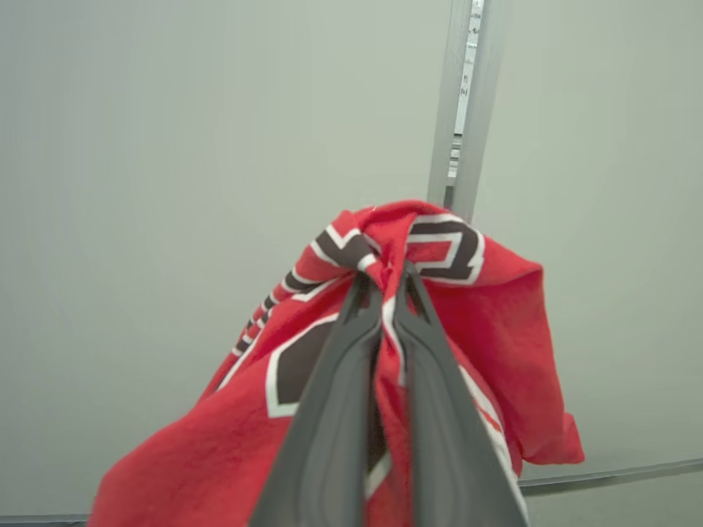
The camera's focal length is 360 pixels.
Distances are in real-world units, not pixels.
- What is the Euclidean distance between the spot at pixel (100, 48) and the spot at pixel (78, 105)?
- Roughly 8.1 cm in a straight line.
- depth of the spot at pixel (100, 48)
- I'd say 46.5 cm.
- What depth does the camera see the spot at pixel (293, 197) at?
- 55.4 cm or so.
